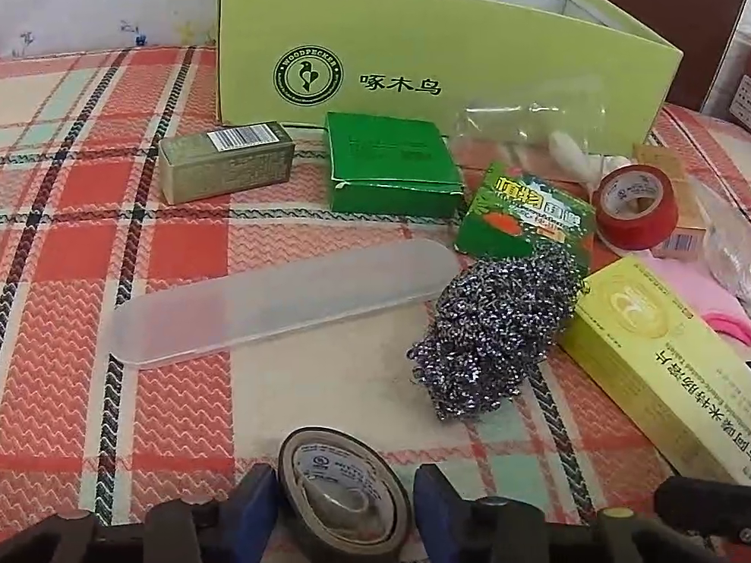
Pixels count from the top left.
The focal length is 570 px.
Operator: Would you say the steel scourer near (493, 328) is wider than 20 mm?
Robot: Yes
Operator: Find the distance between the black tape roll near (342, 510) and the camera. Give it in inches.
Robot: 5 in
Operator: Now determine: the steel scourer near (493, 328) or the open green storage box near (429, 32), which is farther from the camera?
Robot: The open green storage box
